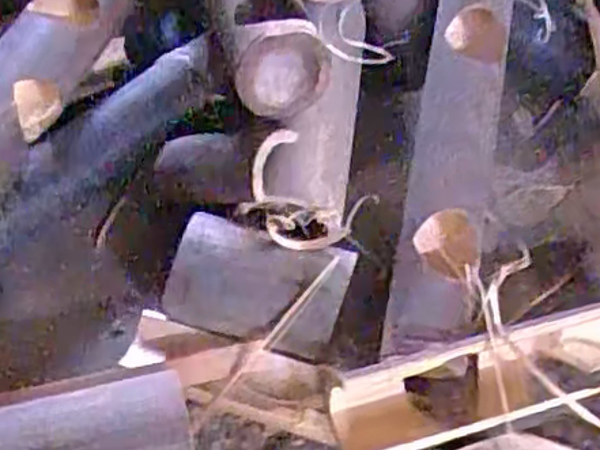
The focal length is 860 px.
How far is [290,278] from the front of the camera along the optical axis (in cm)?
62.2

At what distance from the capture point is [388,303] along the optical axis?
634mm

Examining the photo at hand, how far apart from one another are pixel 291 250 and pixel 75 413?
0.190 m

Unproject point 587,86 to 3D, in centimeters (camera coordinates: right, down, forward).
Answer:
(25.0, -12.1, 75.6)

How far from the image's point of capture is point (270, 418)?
2.036 feet

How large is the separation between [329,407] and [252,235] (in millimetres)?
134

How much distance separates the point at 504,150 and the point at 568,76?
0.273ft

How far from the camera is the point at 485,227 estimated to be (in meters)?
0.703

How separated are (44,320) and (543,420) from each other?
0.372m

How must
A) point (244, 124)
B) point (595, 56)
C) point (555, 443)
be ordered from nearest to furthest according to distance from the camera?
point (555, 443) < point (244, 124) < point (595, 56)

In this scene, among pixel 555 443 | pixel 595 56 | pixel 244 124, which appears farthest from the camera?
pixel 595 56

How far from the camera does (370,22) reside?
75.0cm

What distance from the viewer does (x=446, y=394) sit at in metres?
0.631

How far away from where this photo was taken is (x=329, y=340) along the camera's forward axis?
2.066 ft

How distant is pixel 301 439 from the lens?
2.016 ft

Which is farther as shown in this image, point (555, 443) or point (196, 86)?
point (196, 86)

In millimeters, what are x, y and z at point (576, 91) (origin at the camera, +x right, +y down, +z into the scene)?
(242, -117, 760)

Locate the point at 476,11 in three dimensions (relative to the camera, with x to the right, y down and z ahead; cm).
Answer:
(14.7, -17.9, 72.1)

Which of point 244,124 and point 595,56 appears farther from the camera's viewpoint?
point 595,56

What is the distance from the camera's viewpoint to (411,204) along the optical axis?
2.164 ft

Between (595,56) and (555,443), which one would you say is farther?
(595,56)

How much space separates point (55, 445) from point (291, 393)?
17.7 cm

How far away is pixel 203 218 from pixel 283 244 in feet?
0.211
